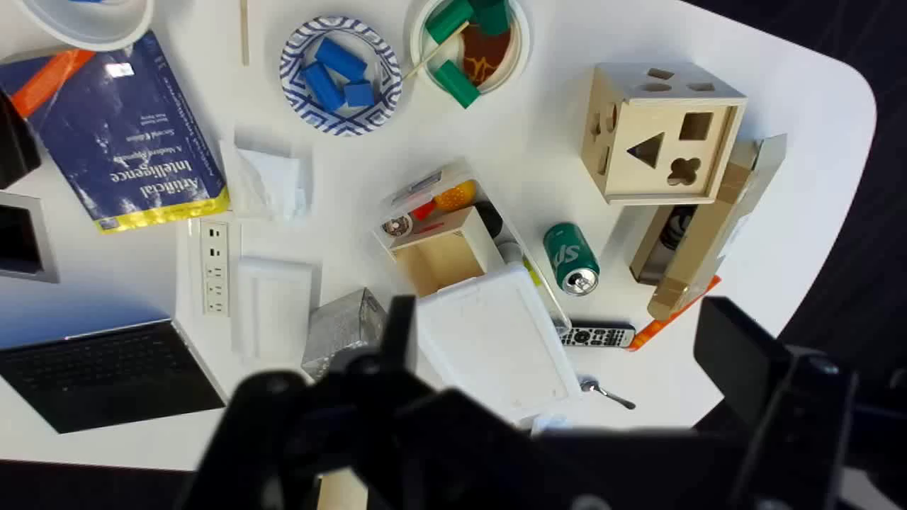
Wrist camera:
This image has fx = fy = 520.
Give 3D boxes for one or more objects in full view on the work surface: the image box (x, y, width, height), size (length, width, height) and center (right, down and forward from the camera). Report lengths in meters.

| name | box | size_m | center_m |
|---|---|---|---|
| wooden shape sorter cube | [582, 63, 165, 142] | [0.153, 0.152, 0.133] | [0.262, -0.166, 0.692] |

